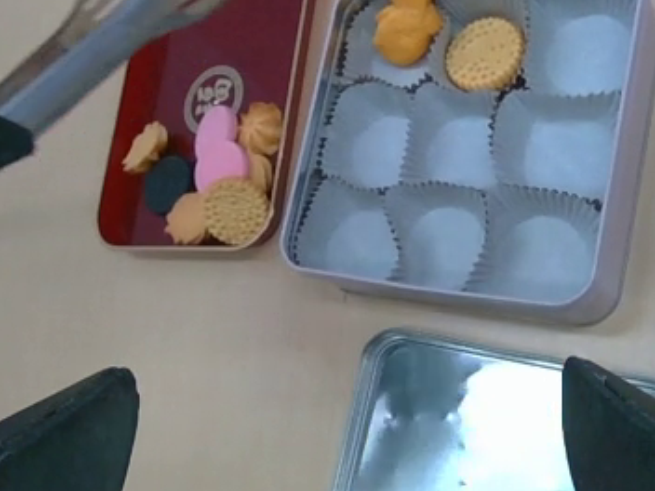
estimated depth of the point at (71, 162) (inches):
25.1
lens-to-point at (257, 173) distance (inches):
19.5
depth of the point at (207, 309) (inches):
20.4
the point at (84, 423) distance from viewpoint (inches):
4.8
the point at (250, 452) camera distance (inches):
18.5
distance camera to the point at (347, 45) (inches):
18.3
